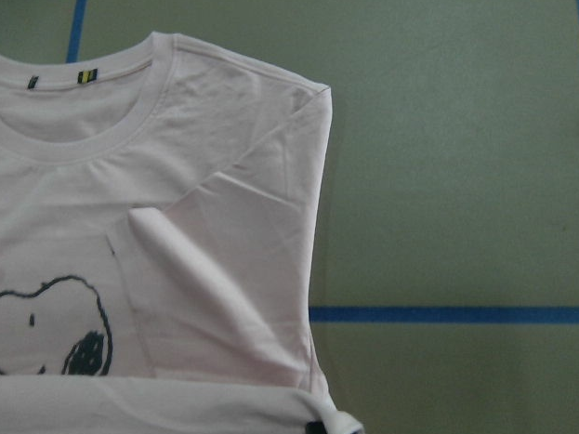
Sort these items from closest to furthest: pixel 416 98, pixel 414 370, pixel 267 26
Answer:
pixel 414 370, pixel 416 98, pixel 267 26

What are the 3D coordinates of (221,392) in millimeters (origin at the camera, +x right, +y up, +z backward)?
(-37, -97, -238)

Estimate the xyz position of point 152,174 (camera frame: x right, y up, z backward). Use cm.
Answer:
(-10.2, 3.2, -32.3)

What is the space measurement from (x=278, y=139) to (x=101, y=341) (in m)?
0.19

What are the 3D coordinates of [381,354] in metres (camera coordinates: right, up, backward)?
(0.057, -0.086, -0.268)

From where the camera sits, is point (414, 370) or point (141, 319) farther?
point (141, 319)

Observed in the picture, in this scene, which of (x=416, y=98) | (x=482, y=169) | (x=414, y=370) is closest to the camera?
(x=414, y=370)

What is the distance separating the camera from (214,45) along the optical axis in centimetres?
34.5

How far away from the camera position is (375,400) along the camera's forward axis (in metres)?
0.26

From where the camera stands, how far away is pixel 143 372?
11.28 inches

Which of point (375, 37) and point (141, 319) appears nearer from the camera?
point (141, 319)

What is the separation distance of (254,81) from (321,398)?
0.23 m

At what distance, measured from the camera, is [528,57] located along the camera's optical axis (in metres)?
0.30

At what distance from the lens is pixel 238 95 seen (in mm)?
329

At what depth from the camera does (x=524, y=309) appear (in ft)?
0.86

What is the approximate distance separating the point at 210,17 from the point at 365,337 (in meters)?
0.28

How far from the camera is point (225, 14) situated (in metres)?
0.35

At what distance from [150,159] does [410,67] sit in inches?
8.09

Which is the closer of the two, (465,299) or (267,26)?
(465,299)

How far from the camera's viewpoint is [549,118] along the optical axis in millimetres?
288

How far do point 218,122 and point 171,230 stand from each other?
89mm

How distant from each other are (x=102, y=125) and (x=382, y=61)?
0.22 metres

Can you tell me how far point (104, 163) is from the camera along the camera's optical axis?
333mm
